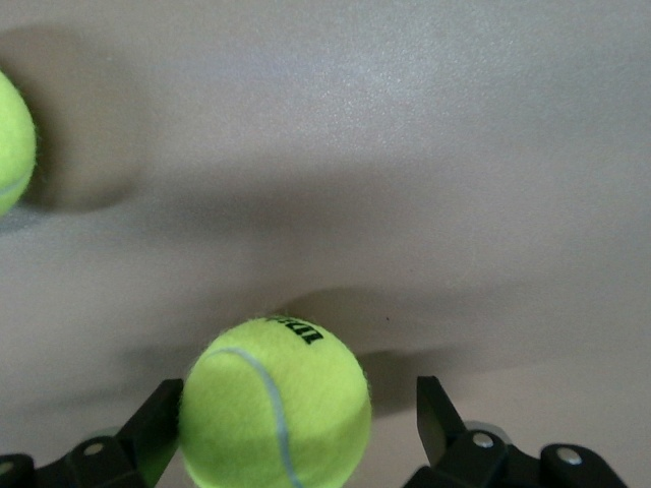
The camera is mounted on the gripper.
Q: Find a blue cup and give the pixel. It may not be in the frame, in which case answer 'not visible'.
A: not visible
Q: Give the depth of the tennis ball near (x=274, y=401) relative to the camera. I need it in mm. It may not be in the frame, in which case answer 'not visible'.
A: 117 mm
